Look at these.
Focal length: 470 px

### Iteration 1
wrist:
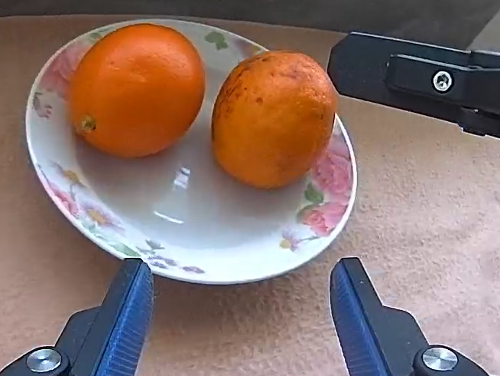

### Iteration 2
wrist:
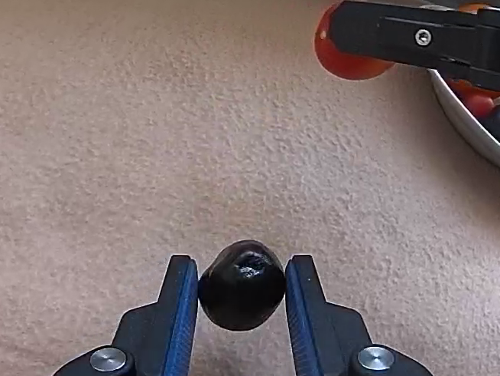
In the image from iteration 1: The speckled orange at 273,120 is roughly 60 mm across.
